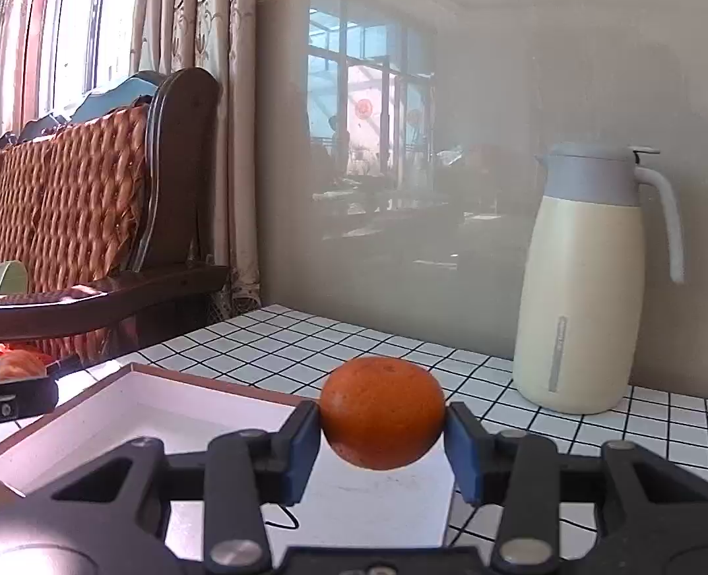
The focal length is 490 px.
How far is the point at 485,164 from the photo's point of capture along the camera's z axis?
0.60m

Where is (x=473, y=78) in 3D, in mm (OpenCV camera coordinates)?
(152, -274, 588)

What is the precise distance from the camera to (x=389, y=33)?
0.64 m

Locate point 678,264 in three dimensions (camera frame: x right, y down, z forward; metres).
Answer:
(0.305, -0.024, 0.393)

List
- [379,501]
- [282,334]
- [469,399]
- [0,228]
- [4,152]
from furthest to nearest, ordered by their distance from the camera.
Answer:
[4,152] → [0,228] → [282,334] → [469,399] → [379,501]

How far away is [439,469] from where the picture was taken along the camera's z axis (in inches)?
14.66

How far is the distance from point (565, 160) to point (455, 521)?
1.108 feet

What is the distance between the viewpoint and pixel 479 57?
577 millimetres

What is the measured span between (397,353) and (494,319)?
13.8 centimetres

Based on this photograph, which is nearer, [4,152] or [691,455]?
[691,455]

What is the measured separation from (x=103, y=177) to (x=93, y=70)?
886 millimetres

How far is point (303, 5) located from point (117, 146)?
398 millimetres

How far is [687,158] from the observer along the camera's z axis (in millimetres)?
454

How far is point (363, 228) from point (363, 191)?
0.180ft

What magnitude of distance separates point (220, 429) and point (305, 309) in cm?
41.2

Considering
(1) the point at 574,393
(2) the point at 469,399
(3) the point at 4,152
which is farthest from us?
(3) the point at 4,152

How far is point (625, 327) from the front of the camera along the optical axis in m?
0.43

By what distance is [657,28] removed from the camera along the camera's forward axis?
43.8 cm

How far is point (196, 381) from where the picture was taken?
17.21 inches

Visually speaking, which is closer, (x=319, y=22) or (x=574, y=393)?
(x=574, y=393)

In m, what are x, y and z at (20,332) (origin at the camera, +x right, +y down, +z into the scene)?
(-0.418, 0.053, 0.512)

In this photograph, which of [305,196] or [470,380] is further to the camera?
[305,196]

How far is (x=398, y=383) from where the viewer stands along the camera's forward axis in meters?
0.13
